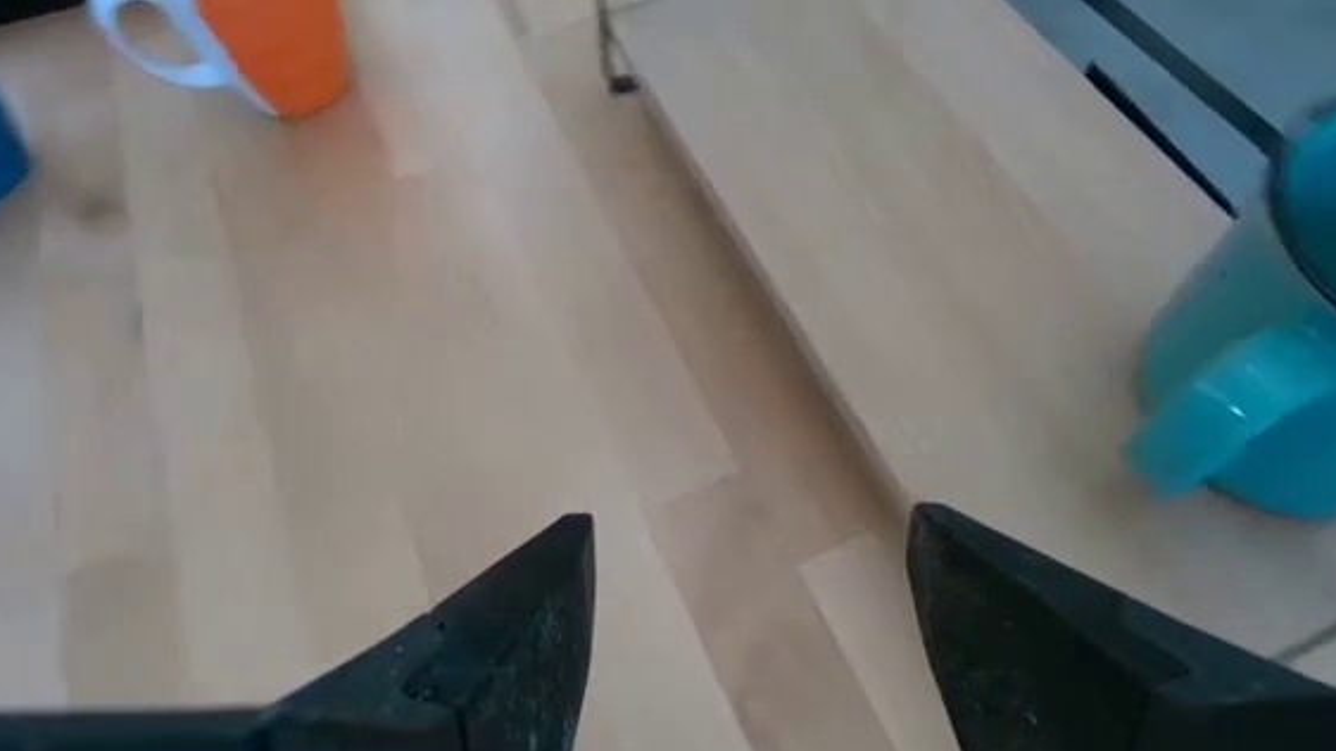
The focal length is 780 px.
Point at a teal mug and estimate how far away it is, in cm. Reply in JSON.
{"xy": [1318, 319], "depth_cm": 20.7}
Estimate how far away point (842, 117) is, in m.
0.375
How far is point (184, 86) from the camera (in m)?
0.466
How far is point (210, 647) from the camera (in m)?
0.305
